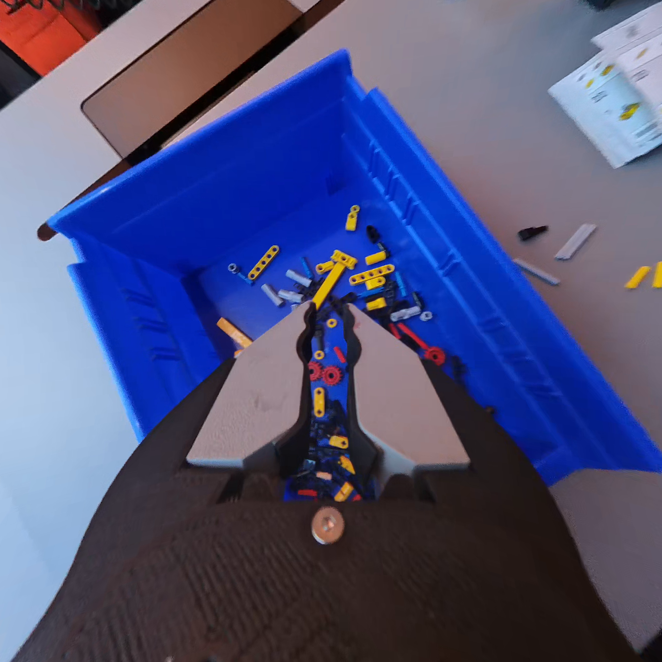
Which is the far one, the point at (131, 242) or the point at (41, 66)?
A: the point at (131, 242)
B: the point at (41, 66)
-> B
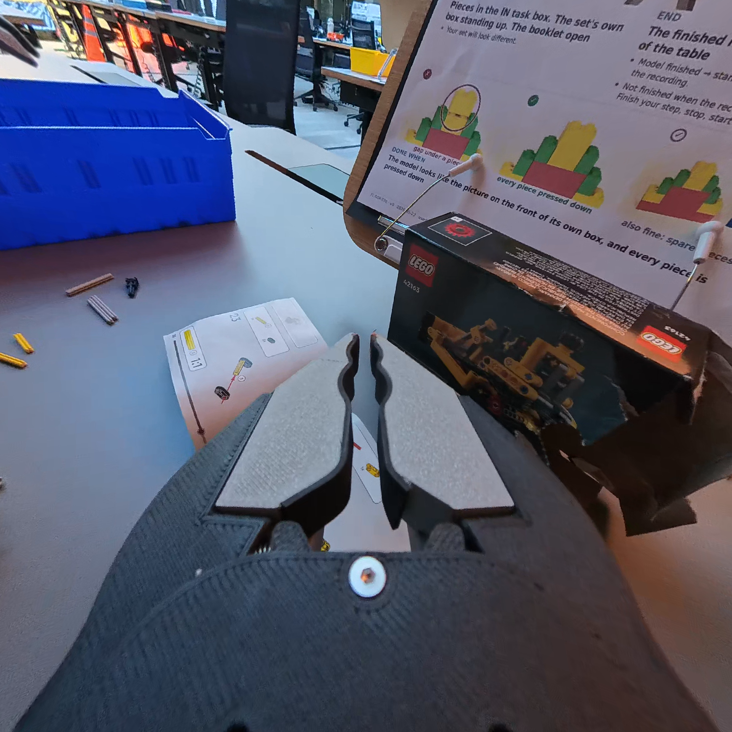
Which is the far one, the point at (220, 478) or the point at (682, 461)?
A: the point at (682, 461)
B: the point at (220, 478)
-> A
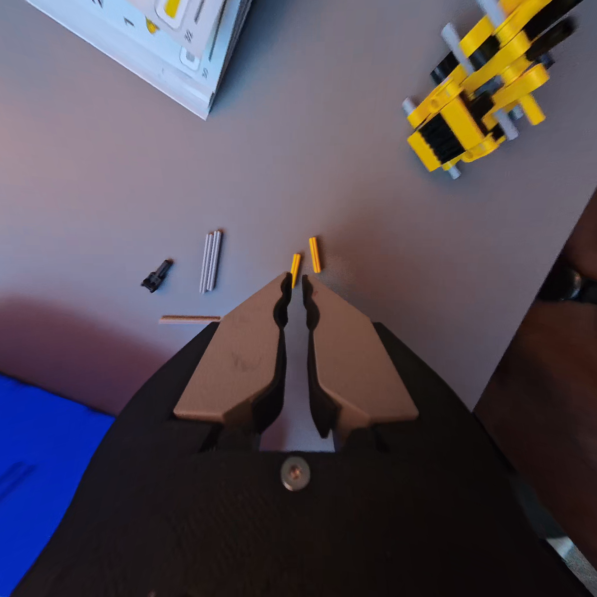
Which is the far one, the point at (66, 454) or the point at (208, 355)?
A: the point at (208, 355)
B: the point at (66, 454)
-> B
